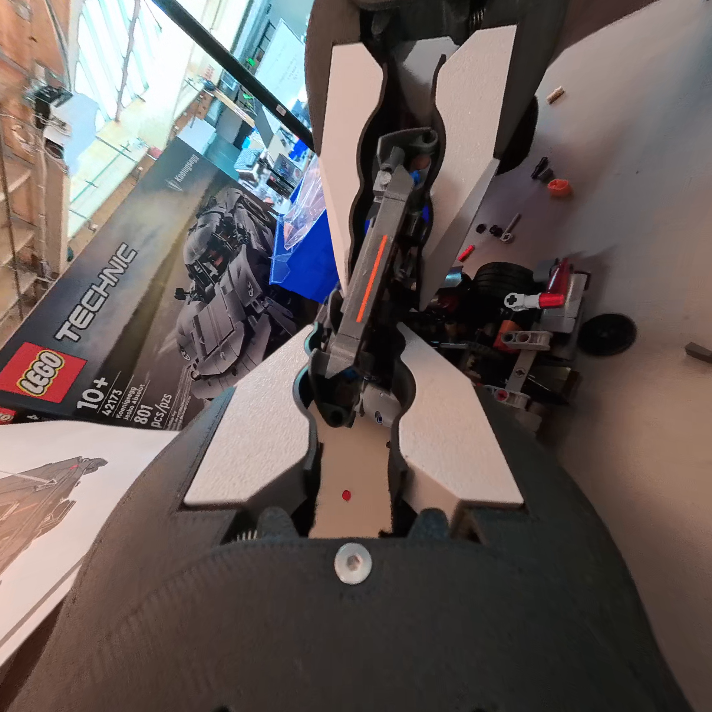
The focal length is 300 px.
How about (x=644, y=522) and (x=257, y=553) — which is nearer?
(x=257, y=553)

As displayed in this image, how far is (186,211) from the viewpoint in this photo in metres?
0.371

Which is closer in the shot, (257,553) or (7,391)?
(257,553)

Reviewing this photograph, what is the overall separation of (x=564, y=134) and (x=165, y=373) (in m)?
0.405

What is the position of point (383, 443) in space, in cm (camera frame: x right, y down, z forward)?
(2.3, 7.3, 25.0)

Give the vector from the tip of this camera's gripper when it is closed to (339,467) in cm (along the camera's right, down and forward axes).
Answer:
(-1.6, 12.0, 13.1)

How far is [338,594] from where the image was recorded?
46 mm

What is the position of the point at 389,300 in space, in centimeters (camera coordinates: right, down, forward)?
(1.4, -2.3, 12.2)

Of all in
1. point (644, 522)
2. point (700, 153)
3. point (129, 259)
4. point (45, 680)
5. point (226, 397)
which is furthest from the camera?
point (129, 259)

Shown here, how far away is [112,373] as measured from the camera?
26.4cm

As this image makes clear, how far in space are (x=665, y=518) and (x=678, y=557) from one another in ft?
0.042

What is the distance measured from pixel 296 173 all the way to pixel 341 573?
344.6cm

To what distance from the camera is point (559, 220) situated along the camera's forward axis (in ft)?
0.689

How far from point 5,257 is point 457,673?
7.044m

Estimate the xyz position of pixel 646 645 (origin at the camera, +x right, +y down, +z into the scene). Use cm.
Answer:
(4.3, 4.2, 4.4)

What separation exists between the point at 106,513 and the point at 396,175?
18.2 centimetres

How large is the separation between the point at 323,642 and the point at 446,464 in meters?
0.041

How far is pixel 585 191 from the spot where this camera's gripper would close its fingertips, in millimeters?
191

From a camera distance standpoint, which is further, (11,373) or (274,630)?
(11,373)

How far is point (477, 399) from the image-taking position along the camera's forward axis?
0.088 metres

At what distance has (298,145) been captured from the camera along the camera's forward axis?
10.407 feet

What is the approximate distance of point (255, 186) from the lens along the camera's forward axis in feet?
9.113

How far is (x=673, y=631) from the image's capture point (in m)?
0.107

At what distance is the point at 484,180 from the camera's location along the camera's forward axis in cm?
11.5

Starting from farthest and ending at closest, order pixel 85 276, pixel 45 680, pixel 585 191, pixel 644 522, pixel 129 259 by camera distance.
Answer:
pixel 129 259 > pixel 85 276 > pixel 585 191 > pixel 644 522 > pixel 45 680

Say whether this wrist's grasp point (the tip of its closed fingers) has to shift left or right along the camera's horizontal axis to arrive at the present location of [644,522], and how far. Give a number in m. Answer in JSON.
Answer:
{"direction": "right", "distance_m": 0.119}

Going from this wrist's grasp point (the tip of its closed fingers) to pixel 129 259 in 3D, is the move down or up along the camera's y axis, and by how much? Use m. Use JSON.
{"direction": "up", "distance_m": 0.083}
